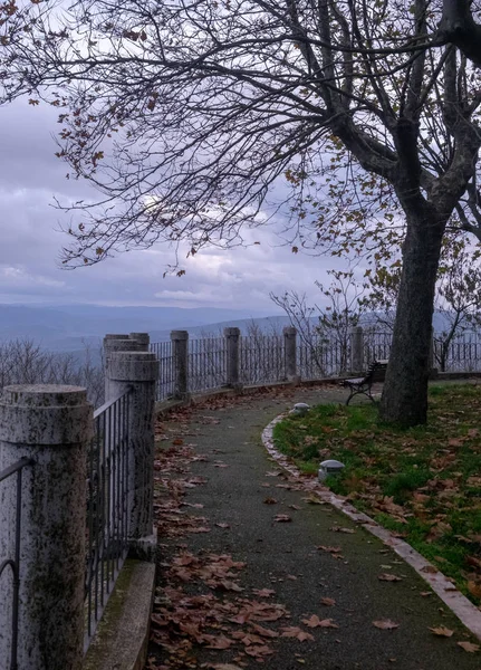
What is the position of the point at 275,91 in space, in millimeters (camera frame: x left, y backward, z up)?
(-427, -9195, 3007)

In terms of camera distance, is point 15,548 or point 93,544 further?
point 93,544

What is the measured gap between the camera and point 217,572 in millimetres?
5812

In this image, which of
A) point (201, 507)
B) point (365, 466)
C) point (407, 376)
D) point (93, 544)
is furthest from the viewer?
point (407, 376)

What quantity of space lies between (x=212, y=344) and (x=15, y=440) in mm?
16403

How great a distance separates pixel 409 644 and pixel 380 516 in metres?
2.81

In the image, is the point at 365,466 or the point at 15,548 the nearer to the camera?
the point at 15,548

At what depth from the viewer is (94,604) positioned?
425cm

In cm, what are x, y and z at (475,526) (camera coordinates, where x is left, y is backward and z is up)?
(-220, -696, -179)

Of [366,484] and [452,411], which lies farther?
[452,411]

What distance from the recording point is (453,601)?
5.38 meters

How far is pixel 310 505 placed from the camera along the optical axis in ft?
26.5

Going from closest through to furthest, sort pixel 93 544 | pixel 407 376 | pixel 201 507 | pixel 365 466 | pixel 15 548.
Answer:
1. pixel 15 548
2. pixel 93 544
3. pixel 201 507
4. pixel 365 466
5. pixel 407 376

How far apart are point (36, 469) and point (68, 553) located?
1.16ft

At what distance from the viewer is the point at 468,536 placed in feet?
22.2

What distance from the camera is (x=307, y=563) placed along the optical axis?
20.3 feet

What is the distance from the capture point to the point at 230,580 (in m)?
5.71

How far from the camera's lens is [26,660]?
269 cm

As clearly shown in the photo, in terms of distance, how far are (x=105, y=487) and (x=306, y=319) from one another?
67.8ft

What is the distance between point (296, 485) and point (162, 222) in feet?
14.1

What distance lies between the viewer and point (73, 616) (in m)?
2.79

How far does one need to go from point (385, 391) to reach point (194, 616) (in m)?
8.57

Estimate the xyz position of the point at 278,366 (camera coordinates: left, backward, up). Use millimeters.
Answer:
(-1149, -22578, -963)
